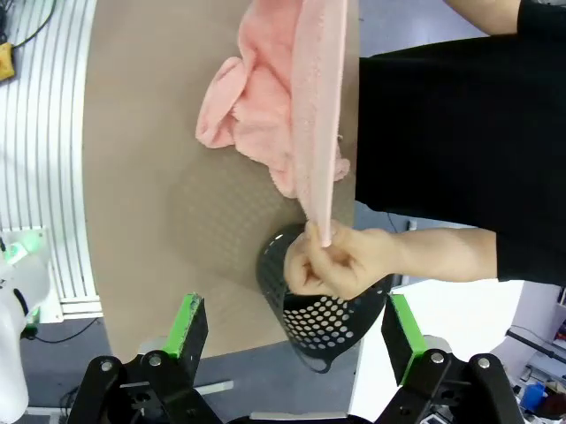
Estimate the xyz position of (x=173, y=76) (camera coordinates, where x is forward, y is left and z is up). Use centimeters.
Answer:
(55.0, 21.1, 27.1)

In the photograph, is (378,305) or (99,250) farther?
(378,305)

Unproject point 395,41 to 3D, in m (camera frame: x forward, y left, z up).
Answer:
(1.790, -0.730, 1.153)

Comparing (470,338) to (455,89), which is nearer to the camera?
(455,89)

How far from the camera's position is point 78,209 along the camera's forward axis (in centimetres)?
64.1

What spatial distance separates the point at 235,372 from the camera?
6.009 feet

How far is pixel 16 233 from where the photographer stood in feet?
1.870

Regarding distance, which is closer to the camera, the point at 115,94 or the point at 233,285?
the point at 115,94

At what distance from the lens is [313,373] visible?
2095 millimetres

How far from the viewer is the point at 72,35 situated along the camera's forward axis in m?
0.545

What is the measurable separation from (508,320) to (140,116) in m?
1.873

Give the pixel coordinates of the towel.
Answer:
[305,114]

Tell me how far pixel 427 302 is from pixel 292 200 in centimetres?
65.0

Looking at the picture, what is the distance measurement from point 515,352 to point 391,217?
11.303 feet

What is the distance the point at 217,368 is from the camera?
1771 mm

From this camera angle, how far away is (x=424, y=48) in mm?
617

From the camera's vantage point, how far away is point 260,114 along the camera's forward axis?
0.573 m

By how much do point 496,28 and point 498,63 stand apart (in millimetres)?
87
